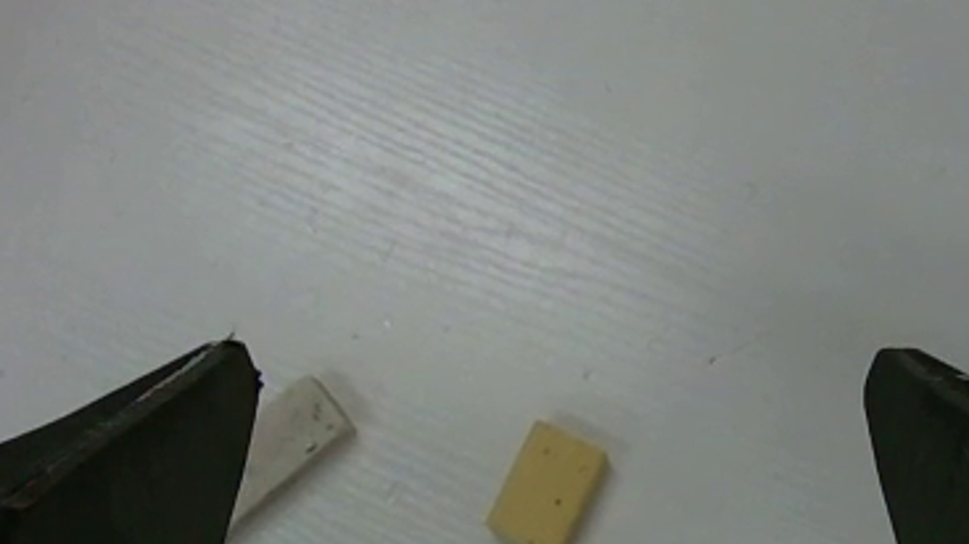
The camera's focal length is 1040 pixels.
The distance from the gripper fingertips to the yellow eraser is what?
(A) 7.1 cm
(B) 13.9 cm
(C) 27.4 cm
(B)
